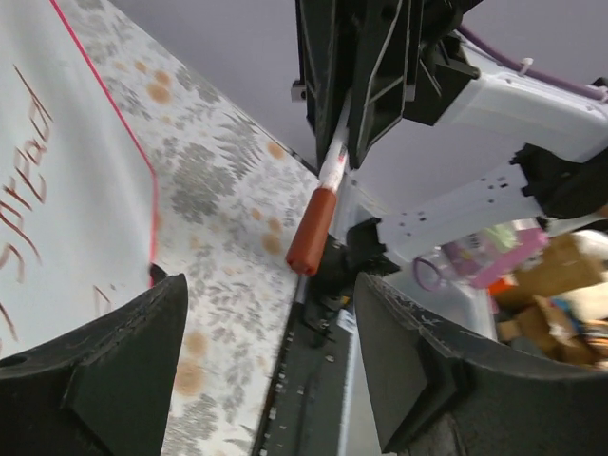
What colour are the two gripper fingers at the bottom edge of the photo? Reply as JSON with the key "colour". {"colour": "black"}
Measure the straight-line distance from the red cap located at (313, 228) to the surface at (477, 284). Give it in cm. 102.6 centimeters
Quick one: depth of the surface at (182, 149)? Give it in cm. 62.5 centimeters
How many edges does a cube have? Twelve edges
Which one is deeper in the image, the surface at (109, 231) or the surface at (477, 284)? the surface at (477, 284)
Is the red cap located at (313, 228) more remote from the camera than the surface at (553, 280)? no
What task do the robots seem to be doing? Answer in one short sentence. They seem to be handling a marker, perhaps to cap or uncap it.
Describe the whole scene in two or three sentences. A surface with a floral pattern runs through the middle of the view, with a pale panel bearing handwriting on the left. Robot arms and grippers are visible at the top and right. Boxes and other clutter appear blurred in the background at the lower right.
